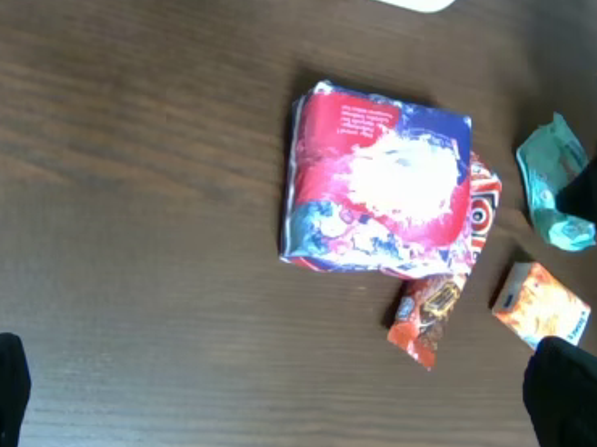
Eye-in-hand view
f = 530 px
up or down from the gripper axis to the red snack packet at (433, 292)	down
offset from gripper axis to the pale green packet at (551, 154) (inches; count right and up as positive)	(9.5, -4.2)
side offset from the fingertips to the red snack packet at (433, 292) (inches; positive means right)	4.6
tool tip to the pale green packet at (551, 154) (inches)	17.2
